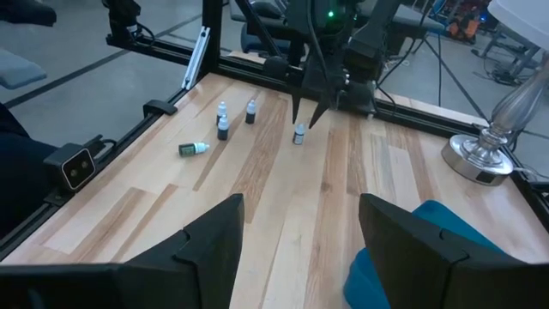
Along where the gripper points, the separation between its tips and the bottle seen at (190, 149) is 33 cm.
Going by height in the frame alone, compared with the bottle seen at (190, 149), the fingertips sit lower.
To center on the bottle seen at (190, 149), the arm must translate left.
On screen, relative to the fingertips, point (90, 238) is lower.
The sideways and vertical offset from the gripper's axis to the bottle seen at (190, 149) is 15 cm left and 9 cm down.
